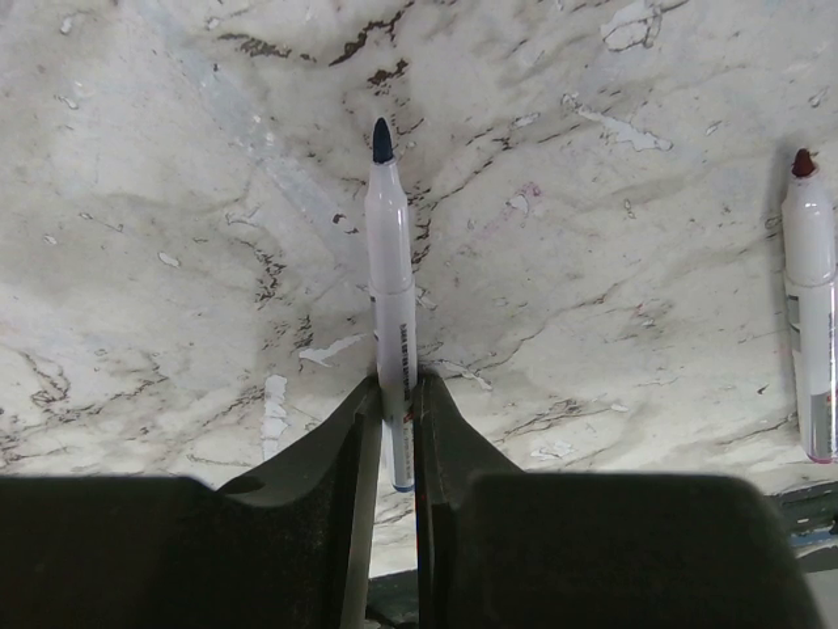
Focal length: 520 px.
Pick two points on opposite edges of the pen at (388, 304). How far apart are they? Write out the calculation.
Physical size: about 1.0 cm
Opposite edges: (371, 305), (415, 303)
Size in the image = sqrt((415 - 371)^2 + (305 - 303)^2) = 44 px
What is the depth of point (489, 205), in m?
0.103
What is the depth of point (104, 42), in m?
0.078
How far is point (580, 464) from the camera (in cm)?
19.0
